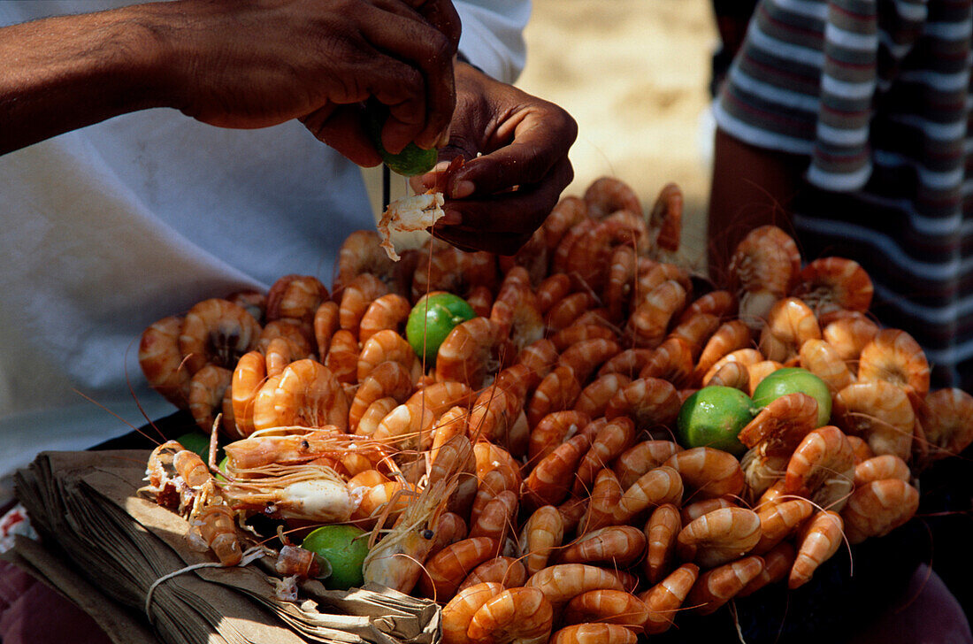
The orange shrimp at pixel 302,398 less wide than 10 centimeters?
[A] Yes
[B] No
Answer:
A
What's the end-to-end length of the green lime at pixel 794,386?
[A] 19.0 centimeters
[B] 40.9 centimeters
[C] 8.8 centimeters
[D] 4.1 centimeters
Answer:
D
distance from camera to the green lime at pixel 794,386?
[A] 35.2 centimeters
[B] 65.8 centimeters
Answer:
B
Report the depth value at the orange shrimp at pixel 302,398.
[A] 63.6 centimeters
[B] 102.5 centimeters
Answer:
A
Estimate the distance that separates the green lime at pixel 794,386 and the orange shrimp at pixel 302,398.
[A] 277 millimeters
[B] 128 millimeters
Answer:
A
